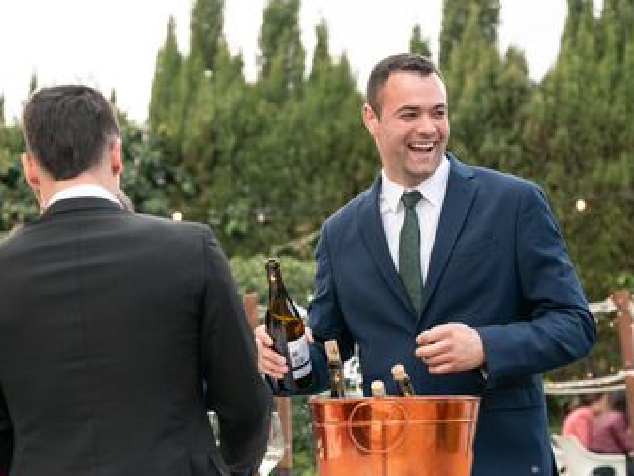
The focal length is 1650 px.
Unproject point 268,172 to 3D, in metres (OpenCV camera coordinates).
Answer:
(-0.55, -0.74, 18.64)

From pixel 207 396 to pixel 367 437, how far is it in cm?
32

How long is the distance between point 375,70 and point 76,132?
38.7 inches

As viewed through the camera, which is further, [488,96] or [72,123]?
[488,96]

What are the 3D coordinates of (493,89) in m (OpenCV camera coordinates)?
(1.99, -1.67, 18.58)

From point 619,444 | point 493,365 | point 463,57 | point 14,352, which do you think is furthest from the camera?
point 463,57

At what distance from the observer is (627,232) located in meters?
17.7

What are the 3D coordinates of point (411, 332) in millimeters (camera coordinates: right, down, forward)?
(204, 204, 3585)

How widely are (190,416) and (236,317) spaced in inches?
7.3

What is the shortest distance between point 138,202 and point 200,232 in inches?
620

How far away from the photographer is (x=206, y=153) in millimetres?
18814

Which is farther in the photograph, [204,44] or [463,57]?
[204,44]

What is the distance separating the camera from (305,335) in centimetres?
367

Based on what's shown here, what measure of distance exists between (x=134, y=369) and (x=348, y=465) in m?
0.52

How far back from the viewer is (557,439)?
51.0 ft

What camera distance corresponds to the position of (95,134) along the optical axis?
2873 mm

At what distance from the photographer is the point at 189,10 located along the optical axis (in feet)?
76.9

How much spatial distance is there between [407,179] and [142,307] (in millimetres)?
1067

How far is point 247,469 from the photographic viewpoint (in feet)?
9.76

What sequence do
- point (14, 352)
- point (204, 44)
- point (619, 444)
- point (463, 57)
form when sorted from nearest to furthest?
point (14, 352) → point (619, 444) → point (463, 57) → point (204, 44)

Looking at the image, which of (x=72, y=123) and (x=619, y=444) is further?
(x=619, y=444)

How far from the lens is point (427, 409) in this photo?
297cm

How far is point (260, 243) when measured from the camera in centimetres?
1846
